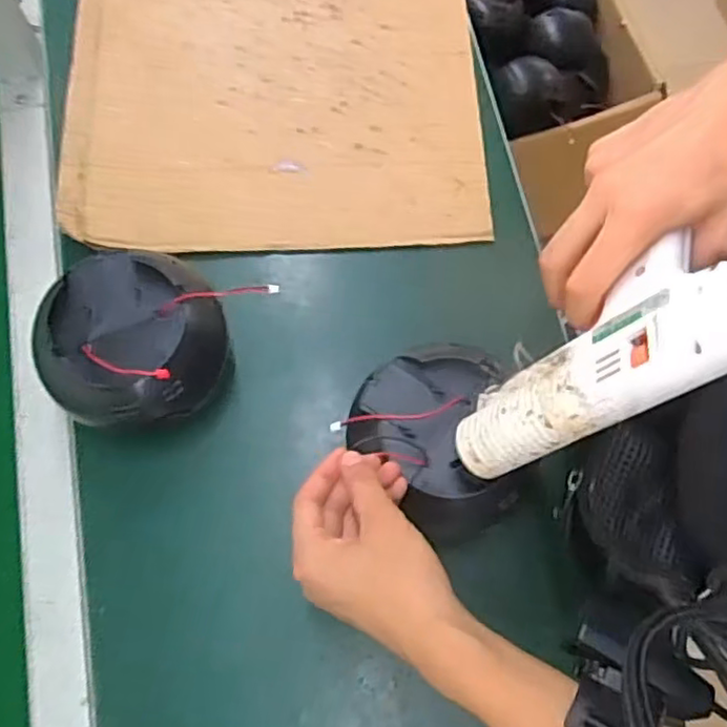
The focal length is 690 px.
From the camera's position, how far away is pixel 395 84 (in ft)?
2.06

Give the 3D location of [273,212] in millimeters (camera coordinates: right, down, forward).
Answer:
(-76, -127, 584)

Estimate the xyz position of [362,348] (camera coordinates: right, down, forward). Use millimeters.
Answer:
(0, -13, 572)

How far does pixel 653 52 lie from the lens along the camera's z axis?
180.4 centimetres

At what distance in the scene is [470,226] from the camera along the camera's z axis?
22.94 inches

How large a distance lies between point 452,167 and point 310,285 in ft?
0.53

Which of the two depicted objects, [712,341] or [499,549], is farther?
[499,549]

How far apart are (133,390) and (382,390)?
16.6 centimetres

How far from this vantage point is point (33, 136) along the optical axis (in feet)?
1.99

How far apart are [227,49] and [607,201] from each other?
43.2 cm

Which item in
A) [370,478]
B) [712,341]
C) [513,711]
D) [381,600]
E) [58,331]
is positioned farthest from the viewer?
[58,331]

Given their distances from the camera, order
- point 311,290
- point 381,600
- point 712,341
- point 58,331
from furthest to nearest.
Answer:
point 311,290
point 58,331
point 381,600
point 712,341

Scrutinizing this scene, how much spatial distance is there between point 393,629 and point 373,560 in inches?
1.41

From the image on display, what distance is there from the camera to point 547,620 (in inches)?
18.75

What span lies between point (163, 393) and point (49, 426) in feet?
0.44

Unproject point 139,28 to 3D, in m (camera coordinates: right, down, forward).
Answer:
(-0.206, -0.307, 0.634)

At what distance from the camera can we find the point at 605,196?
345mm

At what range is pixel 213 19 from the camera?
2.113 feet

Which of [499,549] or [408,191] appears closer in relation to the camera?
[499,549]

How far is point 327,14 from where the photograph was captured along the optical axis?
0.65m

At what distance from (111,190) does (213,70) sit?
0.15 m

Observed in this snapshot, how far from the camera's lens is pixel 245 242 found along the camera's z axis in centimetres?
57.6

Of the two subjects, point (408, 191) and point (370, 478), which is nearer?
point (370, 478)
